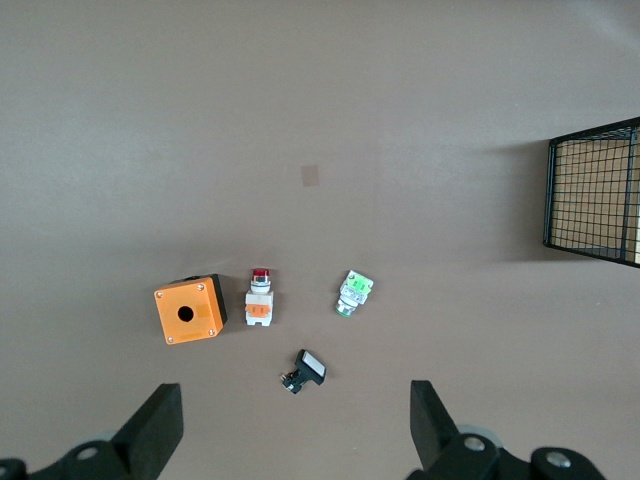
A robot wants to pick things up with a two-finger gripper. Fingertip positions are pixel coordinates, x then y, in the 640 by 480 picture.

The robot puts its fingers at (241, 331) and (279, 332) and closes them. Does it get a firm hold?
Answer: No

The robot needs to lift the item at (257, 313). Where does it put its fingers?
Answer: [[242, 294], [280, 295]]

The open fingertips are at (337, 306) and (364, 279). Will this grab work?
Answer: No

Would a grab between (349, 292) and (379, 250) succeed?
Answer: No

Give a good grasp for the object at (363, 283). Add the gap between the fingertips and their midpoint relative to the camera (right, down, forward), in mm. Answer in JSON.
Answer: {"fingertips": [[333, 283], [367, 302]], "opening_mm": 58, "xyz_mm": [41, 72, 575]}

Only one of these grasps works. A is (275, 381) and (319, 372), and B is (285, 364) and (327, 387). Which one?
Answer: B

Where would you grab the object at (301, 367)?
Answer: [[286, 394], [320, 353]]

